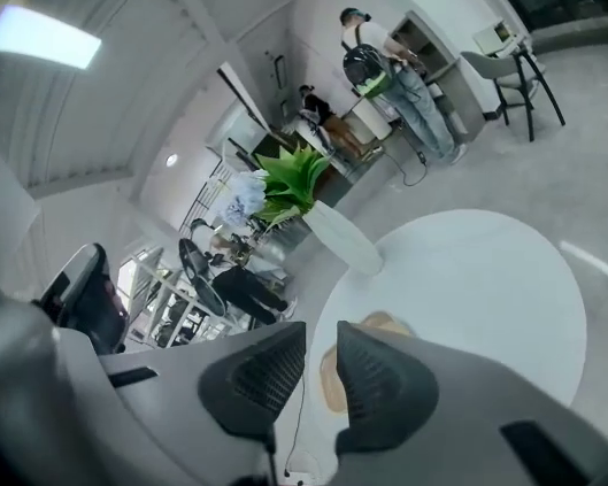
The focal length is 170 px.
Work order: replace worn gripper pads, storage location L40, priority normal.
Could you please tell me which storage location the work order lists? The work order lists storage location L40.
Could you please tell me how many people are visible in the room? Three people
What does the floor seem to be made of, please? Smooth concrete, by the look of it
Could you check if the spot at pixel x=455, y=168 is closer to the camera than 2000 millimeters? Yes
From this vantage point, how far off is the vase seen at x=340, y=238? Its depth is about 334 millimeters.
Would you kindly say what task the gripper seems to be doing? The gripper seems to be reaching toward a tan object on a round surface, perhaps to pick it up.
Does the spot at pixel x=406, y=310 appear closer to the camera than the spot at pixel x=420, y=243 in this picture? Yes
